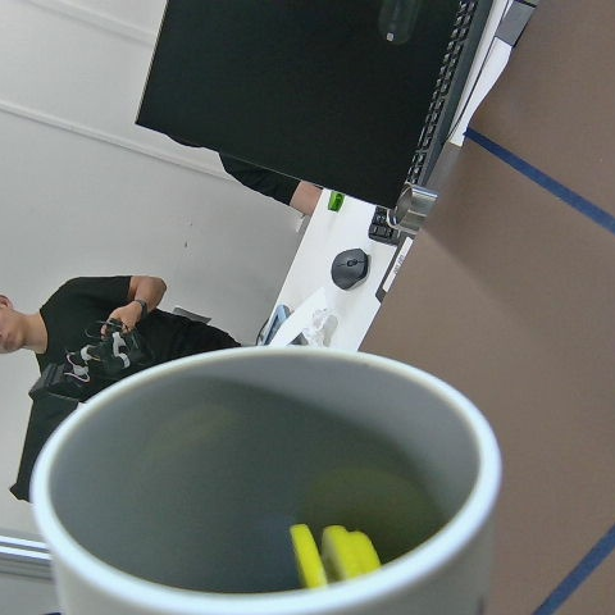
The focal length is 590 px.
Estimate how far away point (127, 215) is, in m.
2.662
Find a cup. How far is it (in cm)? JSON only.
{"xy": [173, 483], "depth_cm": 13.8}
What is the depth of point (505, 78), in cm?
60.7
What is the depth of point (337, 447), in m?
0.141
